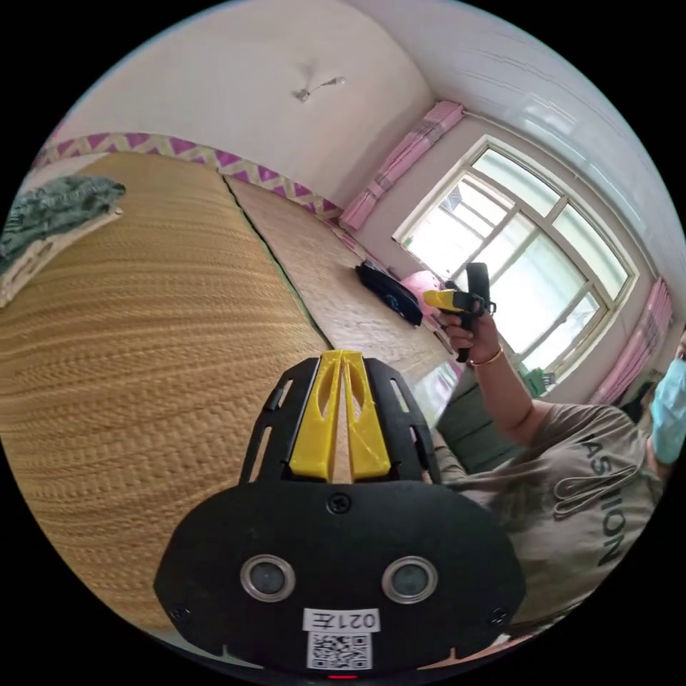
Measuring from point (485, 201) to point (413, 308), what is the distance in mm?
2406

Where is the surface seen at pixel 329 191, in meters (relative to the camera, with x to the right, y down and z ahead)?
(-0.261, -2.392, 2.492)

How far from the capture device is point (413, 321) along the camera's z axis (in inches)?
51.37

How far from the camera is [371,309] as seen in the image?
1.031 metres

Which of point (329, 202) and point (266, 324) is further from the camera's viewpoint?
point (329, 202)

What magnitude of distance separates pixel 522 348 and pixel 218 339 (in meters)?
3.031

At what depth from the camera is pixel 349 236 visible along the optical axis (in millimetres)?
2667

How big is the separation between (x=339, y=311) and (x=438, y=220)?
2686 millimetres

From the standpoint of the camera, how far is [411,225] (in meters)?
2.472

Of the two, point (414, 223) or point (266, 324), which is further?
point (414, 223)

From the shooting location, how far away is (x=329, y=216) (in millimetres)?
2831

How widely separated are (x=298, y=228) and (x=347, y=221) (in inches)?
66.79

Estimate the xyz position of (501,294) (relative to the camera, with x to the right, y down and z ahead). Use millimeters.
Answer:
(1995, -710, 2064)

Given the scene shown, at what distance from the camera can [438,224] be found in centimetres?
236.2

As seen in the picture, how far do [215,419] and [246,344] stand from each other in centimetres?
18.7

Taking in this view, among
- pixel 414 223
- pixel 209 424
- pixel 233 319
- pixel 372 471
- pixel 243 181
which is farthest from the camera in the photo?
pixel 414 223

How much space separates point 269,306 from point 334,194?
306.1cm

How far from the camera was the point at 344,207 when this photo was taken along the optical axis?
285.1cm

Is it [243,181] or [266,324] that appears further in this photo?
[243,181]

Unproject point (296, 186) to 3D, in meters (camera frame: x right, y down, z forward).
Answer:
(-0.679, -2.244, 2.171)

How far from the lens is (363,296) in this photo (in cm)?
109.7

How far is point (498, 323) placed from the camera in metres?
2.140

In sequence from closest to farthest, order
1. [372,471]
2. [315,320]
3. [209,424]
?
1. [372,471]
2. [209,424]
3. [315,320]
